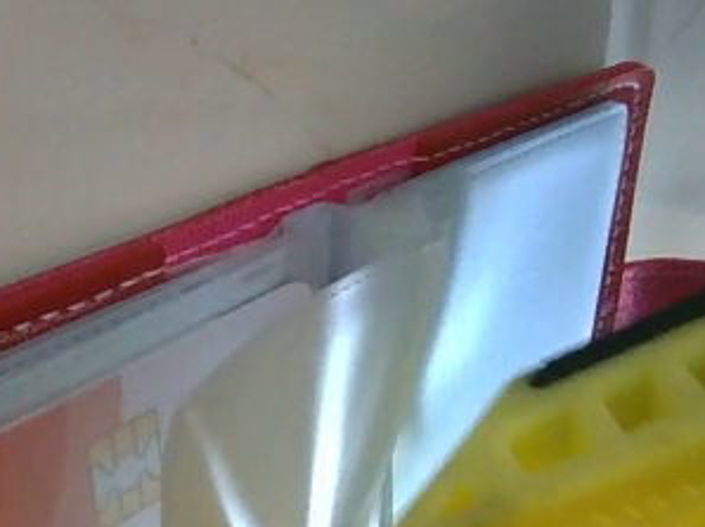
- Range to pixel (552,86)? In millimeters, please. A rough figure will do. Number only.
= 143
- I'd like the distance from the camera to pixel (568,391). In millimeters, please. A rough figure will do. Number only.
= 126
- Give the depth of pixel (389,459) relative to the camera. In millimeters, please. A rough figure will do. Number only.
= 132
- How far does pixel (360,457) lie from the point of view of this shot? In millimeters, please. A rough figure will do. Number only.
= 126
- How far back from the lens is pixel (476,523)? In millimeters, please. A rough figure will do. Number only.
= 111
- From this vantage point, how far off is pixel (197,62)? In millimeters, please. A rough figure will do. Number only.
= 90
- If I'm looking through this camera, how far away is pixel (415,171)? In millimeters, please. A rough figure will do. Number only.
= 120
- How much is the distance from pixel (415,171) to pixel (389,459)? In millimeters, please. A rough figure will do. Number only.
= 41
